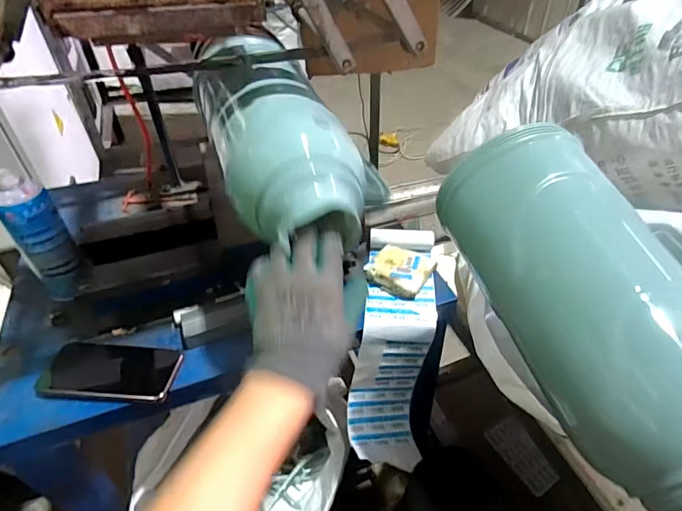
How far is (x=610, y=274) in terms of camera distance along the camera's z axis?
0.340 meters

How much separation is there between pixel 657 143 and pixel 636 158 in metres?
0.052

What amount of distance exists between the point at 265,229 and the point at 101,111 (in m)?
2.248

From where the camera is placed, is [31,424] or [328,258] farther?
[31,424]

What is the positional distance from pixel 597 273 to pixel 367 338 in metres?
0.371

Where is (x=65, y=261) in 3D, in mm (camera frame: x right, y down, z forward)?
(-414, 9, 704)

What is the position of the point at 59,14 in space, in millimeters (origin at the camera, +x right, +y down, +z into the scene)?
(-250, -216, 416)

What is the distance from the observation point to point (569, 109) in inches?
37.49

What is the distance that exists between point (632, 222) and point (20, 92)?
1.433m

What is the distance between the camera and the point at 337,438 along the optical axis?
2.648 feet

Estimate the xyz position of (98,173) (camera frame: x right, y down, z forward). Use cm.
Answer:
(-103.6, -35.5, 198.6)

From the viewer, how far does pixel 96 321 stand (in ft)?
2.168

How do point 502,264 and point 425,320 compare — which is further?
point 425,320

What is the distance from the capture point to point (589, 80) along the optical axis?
0.941m

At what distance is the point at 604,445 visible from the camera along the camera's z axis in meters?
0.307

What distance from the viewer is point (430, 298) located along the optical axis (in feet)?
2.253

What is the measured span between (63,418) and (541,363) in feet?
1.822

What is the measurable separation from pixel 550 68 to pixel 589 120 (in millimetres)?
245

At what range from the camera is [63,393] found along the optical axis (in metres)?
0.588

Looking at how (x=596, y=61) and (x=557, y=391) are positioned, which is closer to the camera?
(x=557, y=391)

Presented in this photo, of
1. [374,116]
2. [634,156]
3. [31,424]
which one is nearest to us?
[31,424]

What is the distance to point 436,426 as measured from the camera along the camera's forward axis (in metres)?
1.069

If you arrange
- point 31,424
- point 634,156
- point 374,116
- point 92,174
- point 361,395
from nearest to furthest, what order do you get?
point 31,424 → point 361,395 → point 634,156 → point 374,116 → point 92,174
